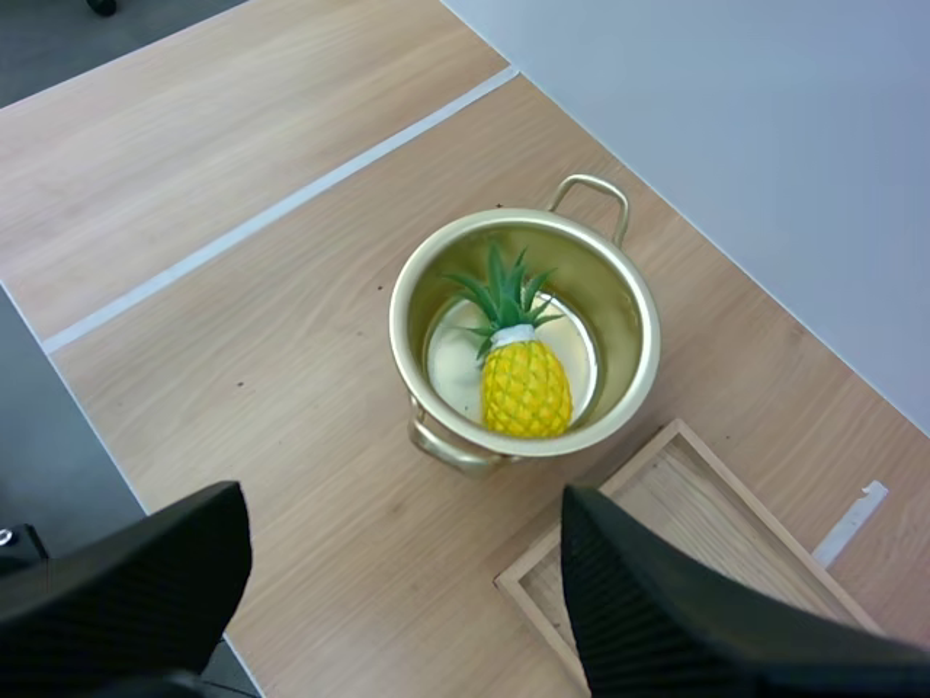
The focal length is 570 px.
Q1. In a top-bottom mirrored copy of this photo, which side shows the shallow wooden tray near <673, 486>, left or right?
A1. right

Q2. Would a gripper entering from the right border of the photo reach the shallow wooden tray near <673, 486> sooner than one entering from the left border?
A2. yes

